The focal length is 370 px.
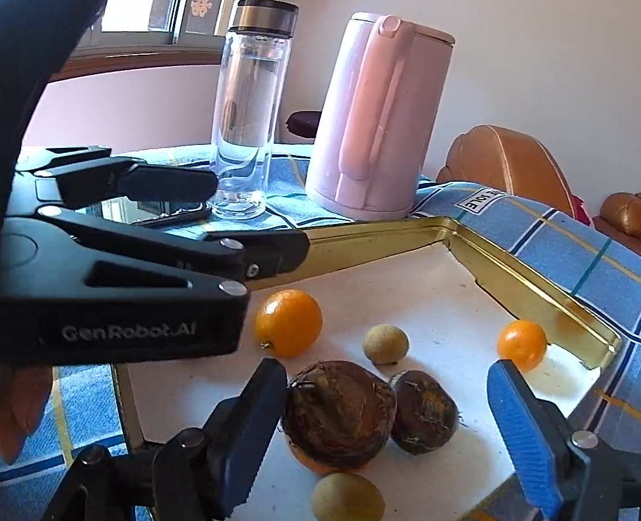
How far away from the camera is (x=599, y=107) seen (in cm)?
174.8

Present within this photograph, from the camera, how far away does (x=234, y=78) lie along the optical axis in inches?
11.91

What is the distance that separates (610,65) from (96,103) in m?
2.85

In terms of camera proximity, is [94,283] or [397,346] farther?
[397,346]

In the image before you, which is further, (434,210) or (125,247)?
(434,210)

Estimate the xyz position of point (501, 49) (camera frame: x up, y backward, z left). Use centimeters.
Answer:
(137.2, -183.3, -108.8)

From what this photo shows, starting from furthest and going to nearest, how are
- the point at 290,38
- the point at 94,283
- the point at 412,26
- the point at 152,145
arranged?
the point at 152,145 > the point at 290,38 > the point at 412,26 > the point at 94,283

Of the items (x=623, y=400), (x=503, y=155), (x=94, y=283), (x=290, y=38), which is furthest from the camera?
(x=503, y=155)

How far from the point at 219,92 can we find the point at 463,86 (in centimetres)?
220.2

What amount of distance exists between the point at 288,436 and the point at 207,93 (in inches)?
66.87

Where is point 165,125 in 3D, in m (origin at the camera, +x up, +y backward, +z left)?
(0.568, -1.388, 0.681)

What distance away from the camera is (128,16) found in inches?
45.93

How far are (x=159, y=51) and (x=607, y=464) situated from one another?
1.65 metres

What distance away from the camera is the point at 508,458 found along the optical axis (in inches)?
6.07

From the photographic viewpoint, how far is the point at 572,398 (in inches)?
7.45

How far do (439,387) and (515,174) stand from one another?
45.71 inches

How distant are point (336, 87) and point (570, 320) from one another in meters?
0.33

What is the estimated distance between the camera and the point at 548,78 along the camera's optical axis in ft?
5.93

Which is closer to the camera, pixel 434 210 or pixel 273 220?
pixel 273 220

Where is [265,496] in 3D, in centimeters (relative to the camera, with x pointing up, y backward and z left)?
(-9.9, -13.0, 2.8)

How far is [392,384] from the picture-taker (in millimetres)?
162

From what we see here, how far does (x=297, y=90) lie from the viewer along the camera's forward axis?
2357mm

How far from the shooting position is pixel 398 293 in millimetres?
275
